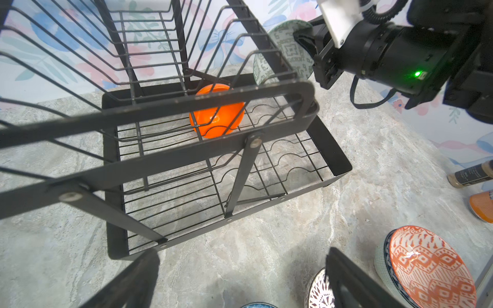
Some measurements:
Question: Is the dish rack at pixel column 156, row 195's pixel x-coordinate less than half the image width?
Answer: yes

Question: Drag the patterned bowl at pixel column 434, row 276 horizontally toward the nearest side edge of the frame. Which of its sides is at the back, right or left?
Answer: left

